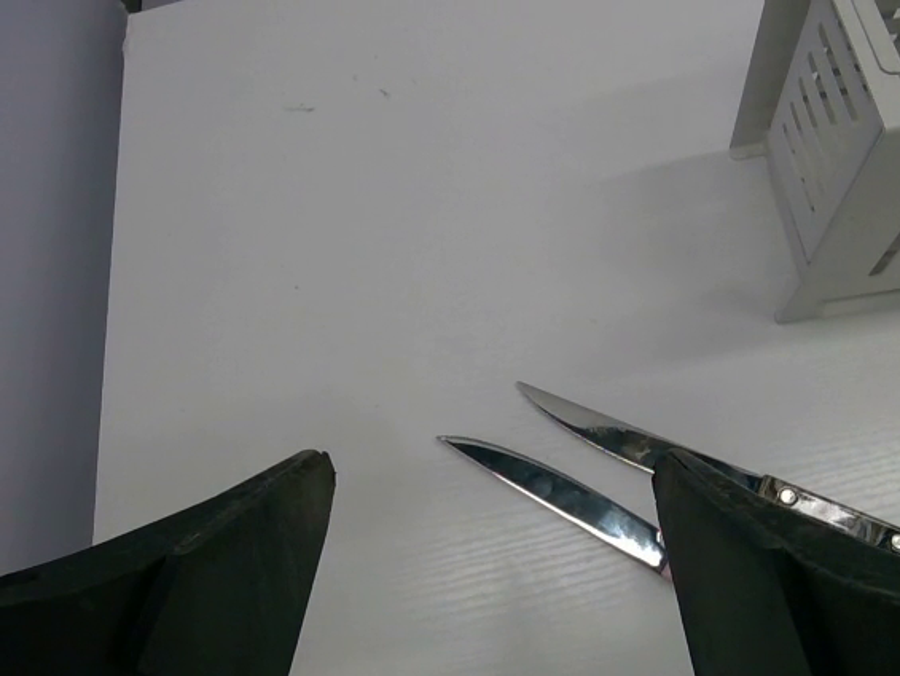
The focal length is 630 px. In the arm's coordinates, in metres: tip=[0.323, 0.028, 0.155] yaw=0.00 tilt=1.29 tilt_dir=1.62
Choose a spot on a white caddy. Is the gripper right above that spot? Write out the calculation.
White caddy: at (892, 144)
Spot straight below the gripper: (553, 549)
Error right in the image ≈ 0.120 m
Error up in the image ≈ 0.097 m
Image right, in the arm's axes = (cos(yaw), sin(yaw)) = (cos(0.00), sin(0.00)) = (1.000, 0.000)
Image up, in the arm's axes = (-sin(yaw), cos(yaw)) = (0.000, 1.000)
Move = error right × image right + error up × image up = 0.120 × (1.000, 0.000) + 0.097 × (0.000, 1.000) = (0.120, 0.097) m
New position = tip + move = (0.323, 0.028) + (0.120, 0.097) = (0.443, 0.125) m
Length of the move = √(0.120² + 0.097²) = 0.154 m
Lined up (within 0.02 m)? 0.154 ≥ 0.02, so no
